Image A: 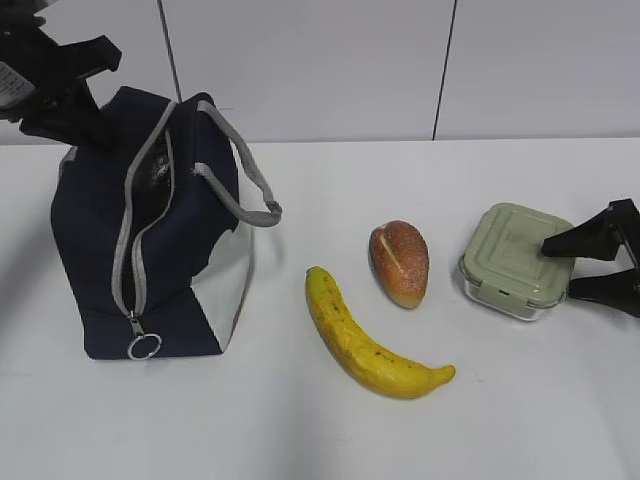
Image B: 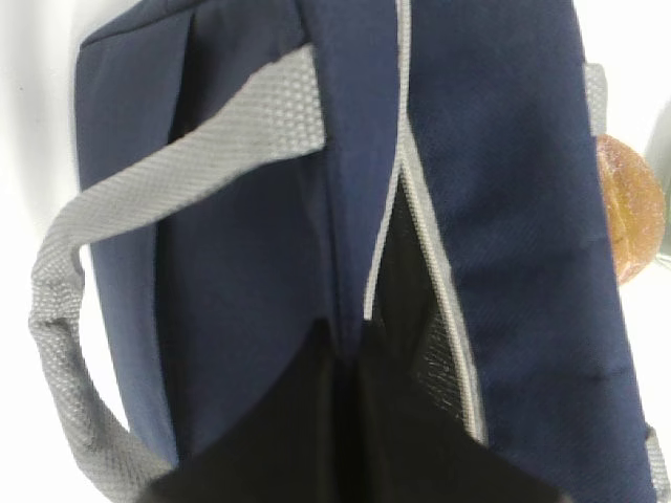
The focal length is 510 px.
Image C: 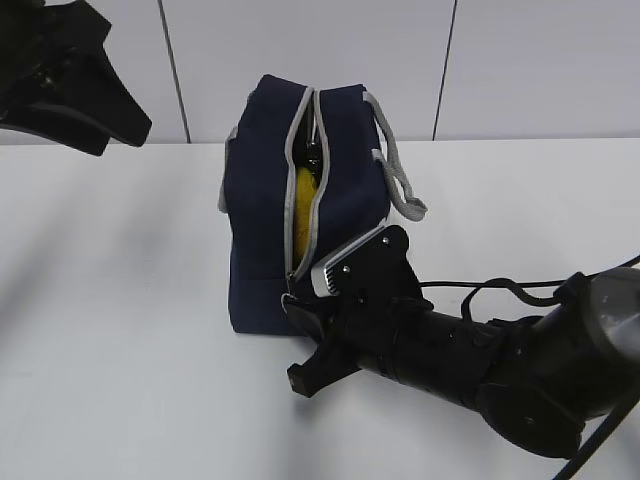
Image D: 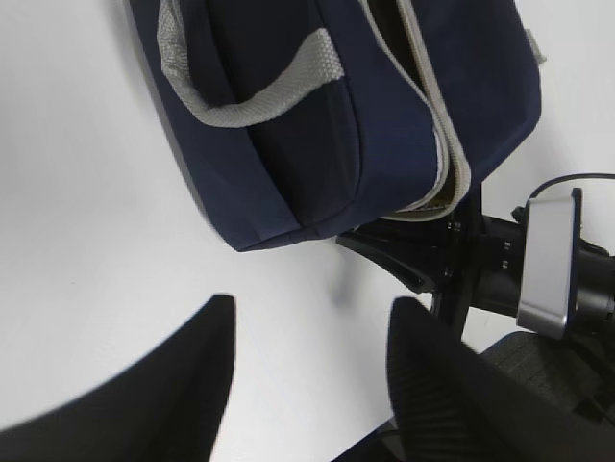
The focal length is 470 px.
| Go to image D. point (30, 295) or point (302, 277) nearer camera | point (30, 295) |
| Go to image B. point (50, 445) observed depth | 279 mm |
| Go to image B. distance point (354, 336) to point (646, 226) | 289 mm |
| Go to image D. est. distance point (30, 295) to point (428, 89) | 293 mm |
